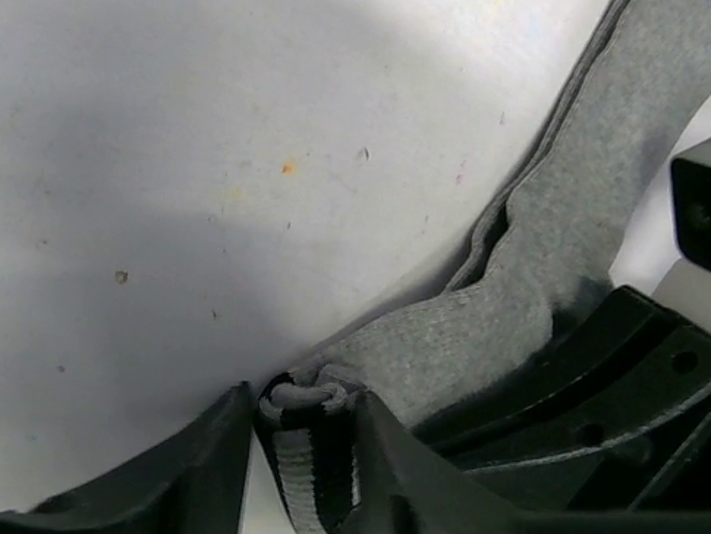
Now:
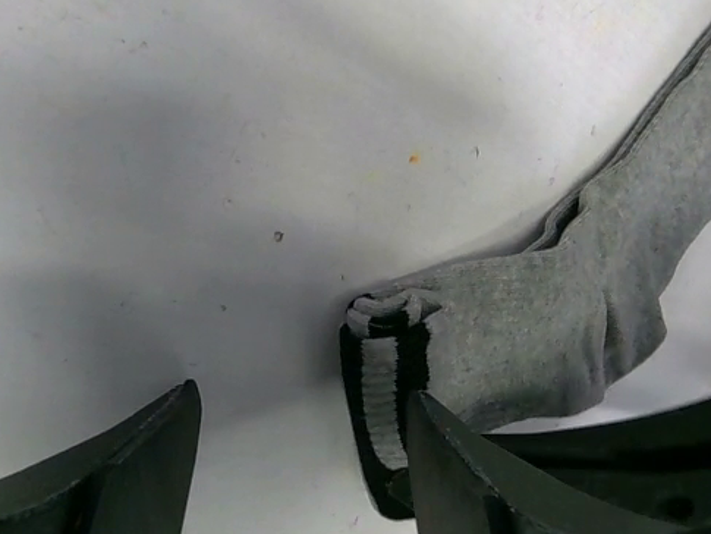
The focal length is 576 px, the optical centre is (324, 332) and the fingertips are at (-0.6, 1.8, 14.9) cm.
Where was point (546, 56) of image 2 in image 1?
[440, 36]
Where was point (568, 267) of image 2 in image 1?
[498, 295]
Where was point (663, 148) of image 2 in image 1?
[590, 128]
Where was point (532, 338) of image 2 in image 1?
[475, 359]
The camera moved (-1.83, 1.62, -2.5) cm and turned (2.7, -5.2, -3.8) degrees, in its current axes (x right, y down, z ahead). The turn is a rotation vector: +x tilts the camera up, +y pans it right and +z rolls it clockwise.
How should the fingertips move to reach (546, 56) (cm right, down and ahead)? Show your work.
In image 1: (440, 36)
Lens distortion: small
Corrected for the turn = (440, 36) rotated by (-2.7, 5.2, 3.8) degrees = (511, 73)
Parallax in x = 511 - 546 = -35 px
Pixels from centre = 511 - 324 = 187 px
Depth = (focal length × move right - pixels from centre × move ahead) / parallax = (576 × (-1.83) - 187 × (-2.5)) / (-35) = (-1054.08 - (-467.5)) / (-35) = -586.58 / (-35) = 16.8 cm
Right of the camera = (x - centre x) × depth / focal length = (546 - 324) × 16.8 / 576 = 6.5 cm
Down from the camera = (y - centre y) × depth / focal length = (56 - 332) × 16.8 / 576 = -8.1 cm
From the fingertips = (right, down, depth) - fingertips = (6.5, -8.1, 16.8) - (-0.6, 1.8, 14.9) = (7.1, -9.9, 1.9) cm
Between the fingers? no
